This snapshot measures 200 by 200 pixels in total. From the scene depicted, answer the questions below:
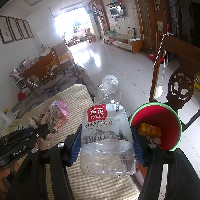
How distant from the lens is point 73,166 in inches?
9.31

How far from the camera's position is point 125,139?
0.088m

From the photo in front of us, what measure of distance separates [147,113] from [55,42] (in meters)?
3.873

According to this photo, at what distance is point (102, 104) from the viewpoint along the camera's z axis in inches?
4.75

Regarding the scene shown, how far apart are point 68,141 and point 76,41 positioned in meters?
5.766

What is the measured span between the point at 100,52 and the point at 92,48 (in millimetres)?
885

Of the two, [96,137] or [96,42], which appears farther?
[96,42]

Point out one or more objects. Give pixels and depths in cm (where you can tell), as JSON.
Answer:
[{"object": "bin", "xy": [157, 121], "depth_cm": 44.9}, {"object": "empty clear water bottle", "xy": [106, 131]}, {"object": "dark wooden chair", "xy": [181, 86], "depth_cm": 35.9}, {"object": "yellow box", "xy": [150, 131], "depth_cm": 43.7}]

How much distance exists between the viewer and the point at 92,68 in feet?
7.261

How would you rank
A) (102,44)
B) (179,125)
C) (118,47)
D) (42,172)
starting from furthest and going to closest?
(102,44) > (118,47) > (179,125) > (42,172)

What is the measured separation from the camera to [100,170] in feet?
0.225

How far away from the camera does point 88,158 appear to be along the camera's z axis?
0.255 feet

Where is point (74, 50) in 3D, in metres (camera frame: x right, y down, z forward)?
(-1.308, -2.502, 4.166)

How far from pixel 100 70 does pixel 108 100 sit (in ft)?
6.588

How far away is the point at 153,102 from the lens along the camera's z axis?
1.259 ft

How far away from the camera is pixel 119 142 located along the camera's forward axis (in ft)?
0.276

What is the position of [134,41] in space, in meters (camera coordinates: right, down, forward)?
(0.856, -1.515, 1.995)

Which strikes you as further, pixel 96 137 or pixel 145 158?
pixel 96 137
